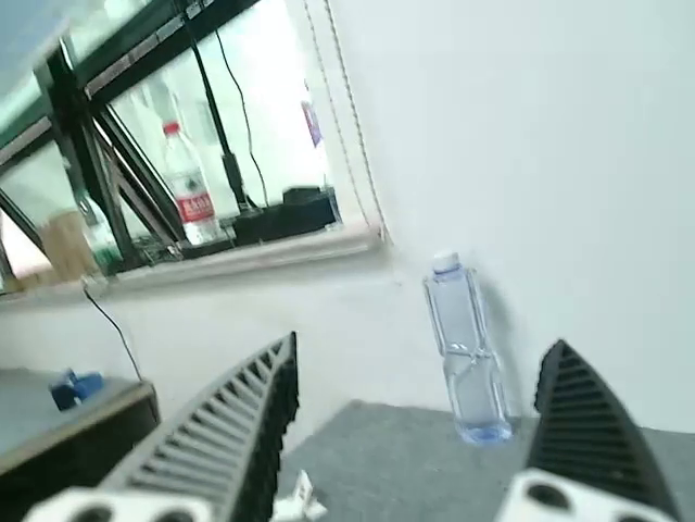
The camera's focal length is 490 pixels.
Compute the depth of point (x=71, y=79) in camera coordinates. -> That's 113.6 centimeters.
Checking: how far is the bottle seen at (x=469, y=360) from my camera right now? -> It's 54.5 centimeters away.
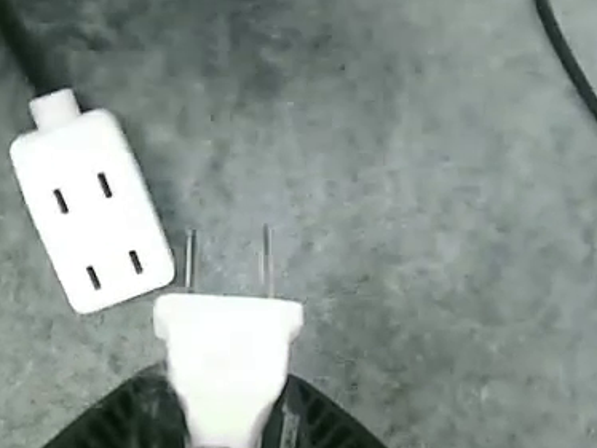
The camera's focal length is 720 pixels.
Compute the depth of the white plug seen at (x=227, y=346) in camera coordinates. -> That's 11.5 centimeters.
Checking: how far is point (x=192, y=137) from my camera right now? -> It's 20.7 centimeters away.
